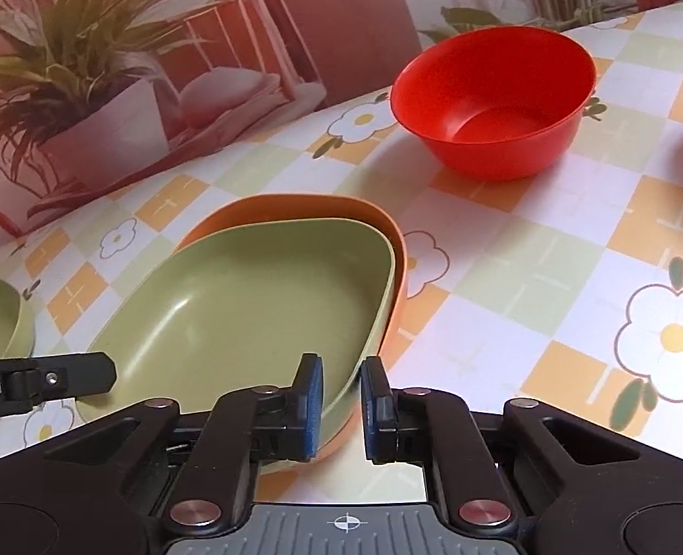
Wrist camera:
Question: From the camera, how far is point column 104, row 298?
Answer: Close to 34.9 cm.

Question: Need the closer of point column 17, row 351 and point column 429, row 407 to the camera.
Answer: Looks like point column 429, row 407.

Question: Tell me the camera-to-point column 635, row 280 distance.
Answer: Close to 20.5 cm.

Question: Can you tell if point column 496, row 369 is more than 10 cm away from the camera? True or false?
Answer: True.

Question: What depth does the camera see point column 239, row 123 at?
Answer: Roughly 49.7 cm.

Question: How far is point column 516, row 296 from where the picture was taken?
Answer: The camera is 22.7 cm from point column 516, row 296.

